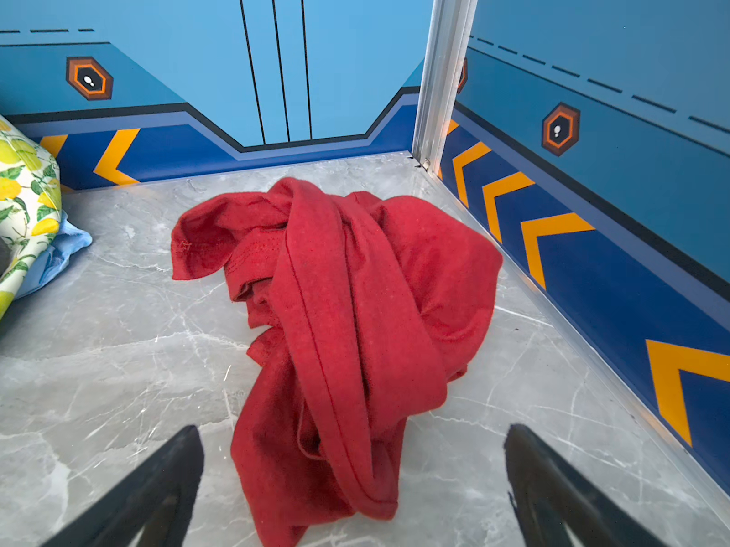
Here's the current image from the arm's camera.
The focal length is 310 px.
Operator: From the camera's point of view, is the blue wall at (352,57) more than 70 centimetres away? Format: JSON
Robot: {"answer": false}
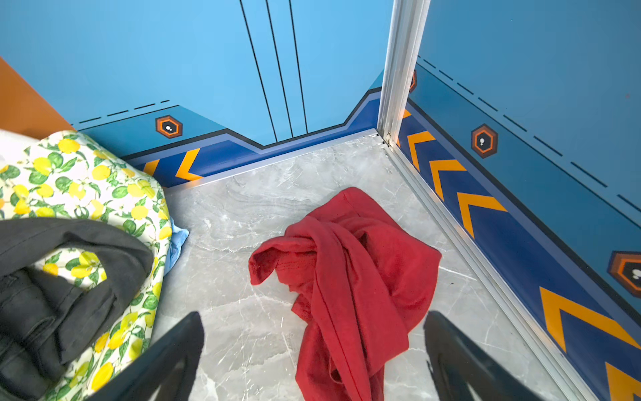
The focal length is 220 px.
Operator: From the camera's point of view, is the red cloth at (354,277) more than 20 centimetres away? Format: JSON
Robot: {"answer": true}
